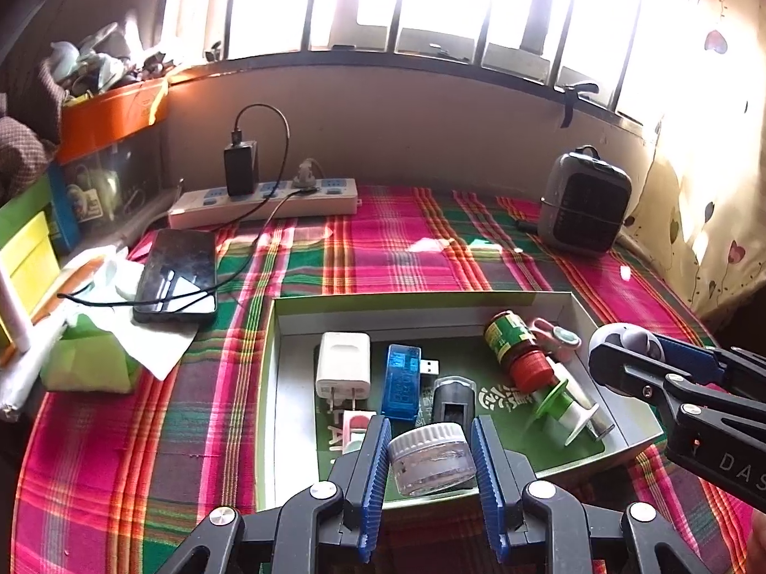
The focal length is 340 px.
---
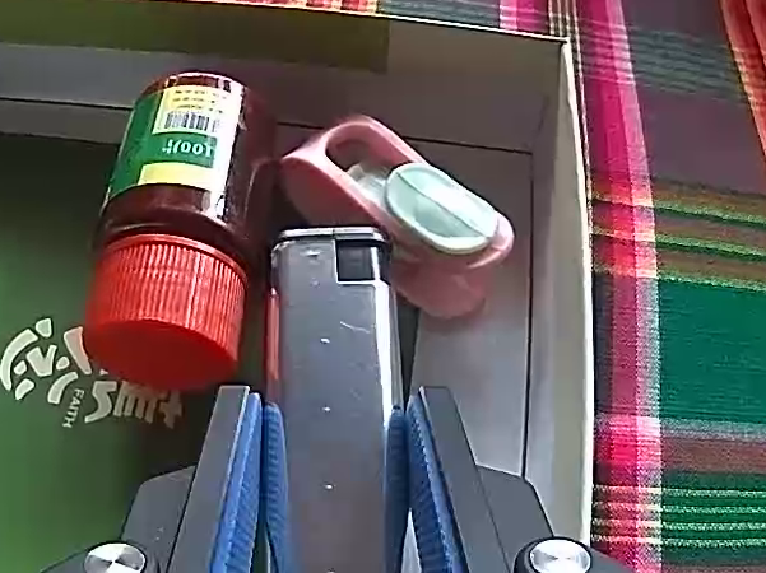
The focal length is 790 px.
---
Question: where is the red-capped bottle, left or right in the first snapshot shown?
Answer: right

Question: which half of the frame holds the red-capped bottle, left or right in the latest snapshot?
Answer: left

